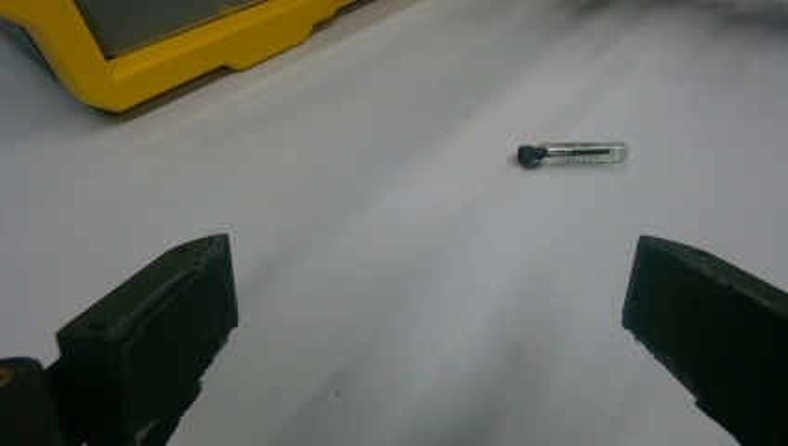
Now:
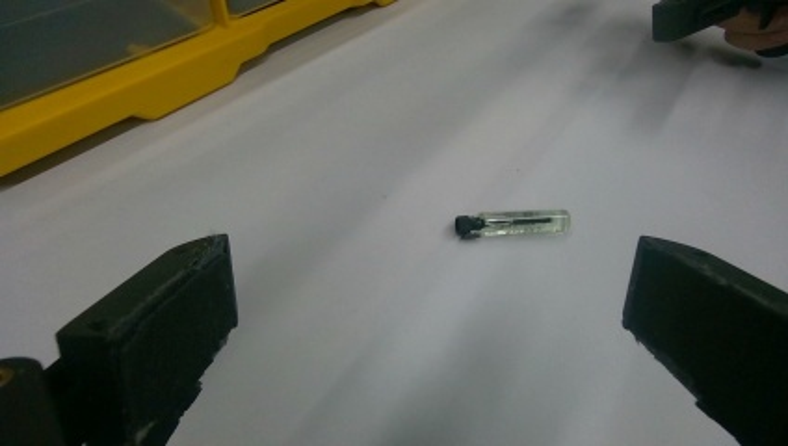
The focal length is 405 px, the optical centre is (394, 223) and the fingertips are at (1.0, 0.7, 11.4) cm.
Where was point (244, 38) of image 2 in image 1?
[316, 0]
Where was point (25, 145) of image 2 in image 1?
[139, 85]
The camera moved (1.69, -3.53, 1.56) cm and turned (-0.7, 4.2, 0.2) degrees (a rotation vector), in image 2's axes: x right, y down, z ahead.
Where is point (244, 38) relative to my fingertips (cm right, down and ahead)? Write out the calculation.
Same point in image 1: (316, 0)
Lens distortion: small
Corrected for the turn = (316, 0) rotated by (0.7, -4.2, -0.2) degrees = (283, -10)
Shift in y = -10 − 38 = -48 px
Pixels from centre = -10 − 223 = -233 px
Depth = (focal length × move down − pixels from centre × move ahead) / shift = (405 × (-3.53) − (-233) × 1.56) / (-48) = (-1429.65 − (-363.48)) / (-48) = -1066.17 / (-48) = 22.2 cm
Right of the camera = (x − centre x) × depth / focal length = (244 − 394) × 22.2 / 405 = -8.2 cm
Down from the camera = (y − centre y) × depth / focal length = (38 − 223) × 22.2 / 405 = -10.1 cm
From the fingertips = (right, down, depth) − fingertips = (-8.2, -10.1, 22.2) − (1.0, 0.7, 11.4) = (-9.2, -10.8, 10.8) cm
Would the fingertips close on that exact spot? no
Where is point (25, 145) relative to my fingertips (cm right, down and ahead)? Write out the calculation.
Same point in image 1: (139, 85)
Lens distortion: small
Corrected for the turn = (139, 85) rotated by (0.7, -4.2, -0.2) degrees = (94, 73)
Shift in y = 73 − 145 = -72 px
Pixels from centre = 73 − 223 = -150 px
Depth = (focal length × move down − pixels from centre × move ahead) / shift = (405 × (-3.53) − (-150) × 1.56) / (-72) = (-1429.65 − (-234)) / (-72) = -1195.65 / (-72) = 16.6 cm
Right of the camera ≈ -15.3 cm
Down from the camera ≈ -3.2 cm
From the fingertips = (right, down, depth) − fingertips = (-15.3, -3.2, 16.6) − (1.0, 0.7, 11.4) = (-16.3, -3.9, 5.2) cm
Would the fingertips close on that exact spot? no
